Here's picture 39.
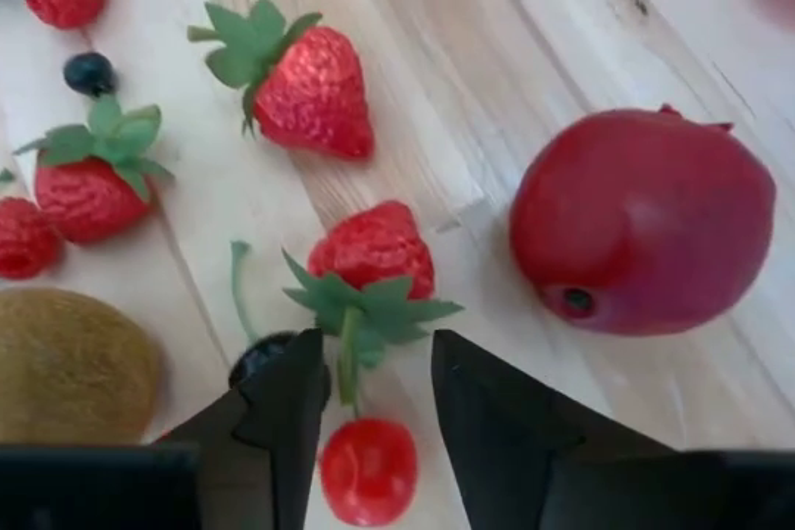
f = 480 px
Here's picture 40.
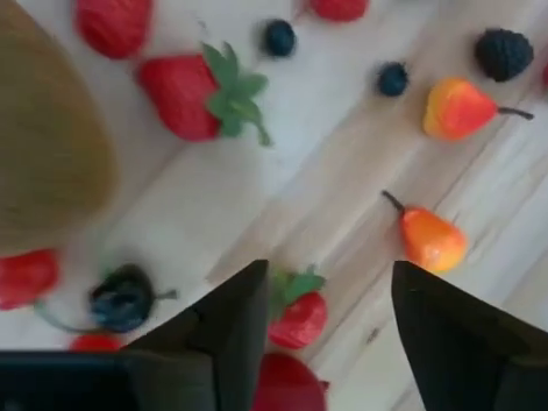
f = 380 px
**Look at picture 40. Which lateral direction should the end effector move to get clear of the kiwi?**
Right.

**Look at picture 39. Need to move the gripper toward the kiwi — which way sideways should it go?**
Left.

